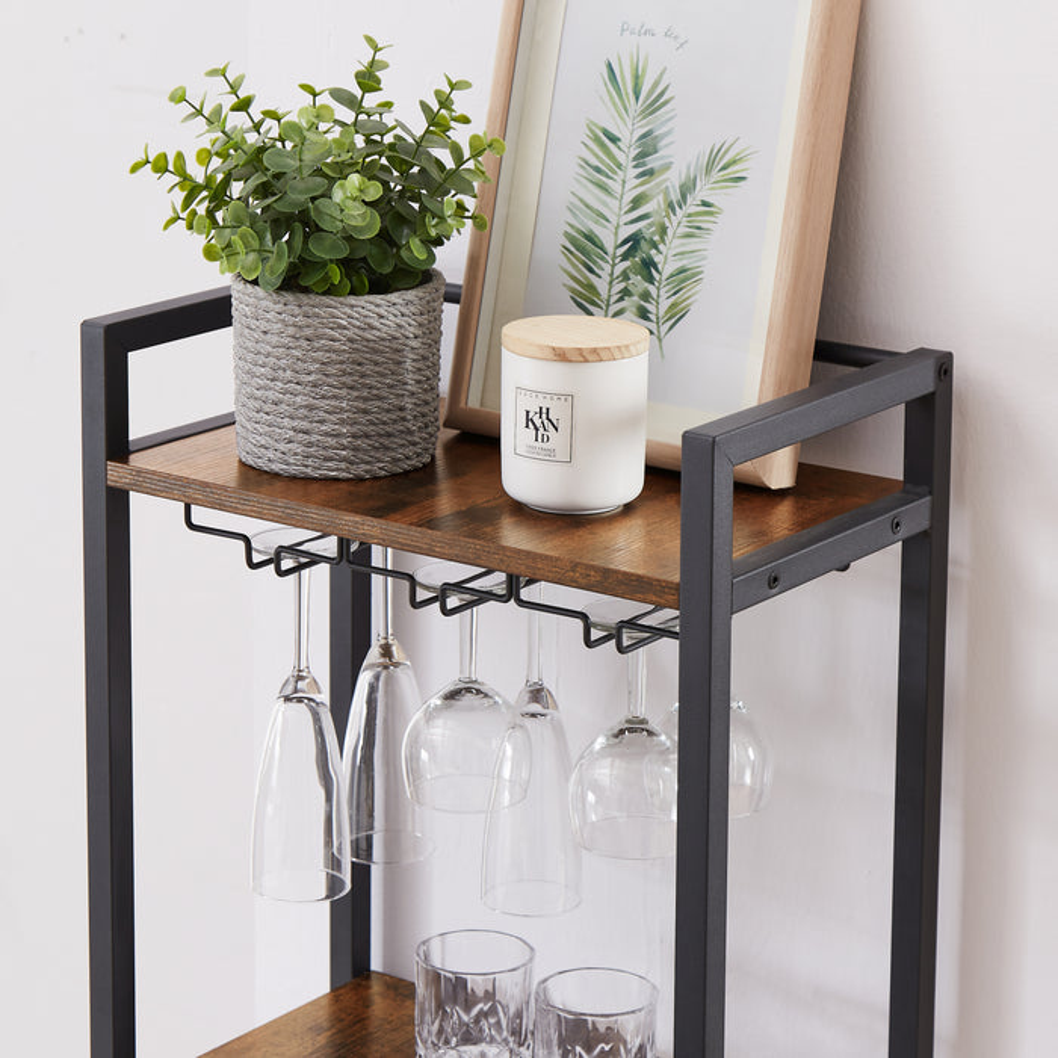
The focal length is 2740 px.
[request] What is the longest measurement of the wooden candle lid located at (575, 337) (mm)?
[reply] I'd guess 80 millimetres.
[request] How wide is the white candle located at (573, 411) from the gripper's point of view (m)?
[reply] Looks like 0.079 metres.
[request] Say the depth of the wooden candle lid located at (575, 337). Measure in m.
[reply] Maybe 1.484 metres.
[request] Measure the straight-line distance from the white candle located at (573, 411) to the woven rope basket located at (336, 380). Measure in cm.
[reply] roughly 15.1 centimetres
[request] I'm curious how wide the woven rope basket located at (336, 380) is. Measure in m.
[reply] Around 0.114 metres, I'd say.
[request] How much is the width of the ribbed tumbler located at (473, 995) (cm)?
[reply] It's about 8.2 centimetres across.
